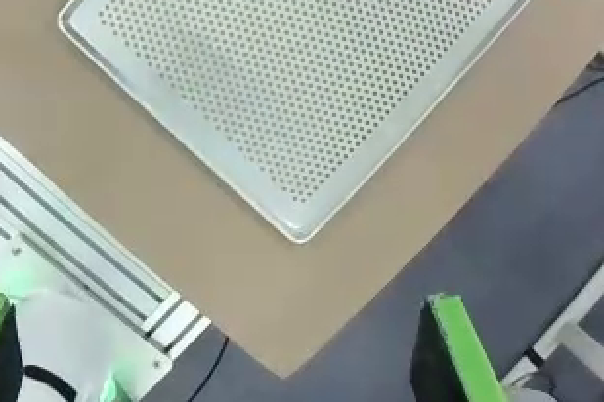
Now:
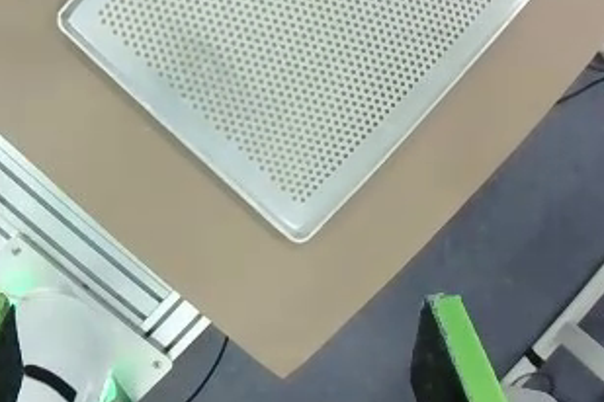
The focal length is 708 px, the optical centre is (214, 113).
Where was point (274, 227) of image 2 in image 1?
[275, 228]
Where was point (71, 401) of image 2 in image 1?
[71, 401]
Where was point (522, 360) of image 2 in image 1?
[523, 359]
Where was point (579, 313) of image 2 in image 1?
[579, 312]
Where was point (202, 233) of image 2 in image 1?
[202, 233]
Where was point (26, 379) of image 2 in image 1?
[26, 379]
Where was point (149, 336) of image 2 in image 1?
[149, 336]
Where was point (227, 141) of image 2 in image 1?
[227, 142]
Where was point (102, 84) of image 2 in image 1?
[102, 85]
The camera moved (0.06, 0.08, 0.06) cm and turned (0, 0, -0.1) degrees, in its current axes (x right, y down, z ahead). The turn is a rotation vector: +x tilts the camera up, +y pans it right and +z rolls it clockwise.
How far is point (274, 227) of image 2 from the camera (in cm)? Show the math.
Same point in image 1: (275, 228)
Lens distortion: small
With the camera's turn undone = (275, 228) rotated by (0, 0, 0.1) degrees = (275, 228)
Parallax in x = 275 - 274 = 1 px, too small to triangulate
Depth: about 65.1 cm
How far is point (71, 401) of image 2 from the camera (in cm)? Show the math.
Same point in image 1: (71, 401)
Lens distortion: too large to triangulate
Depth: about 63.1 cm
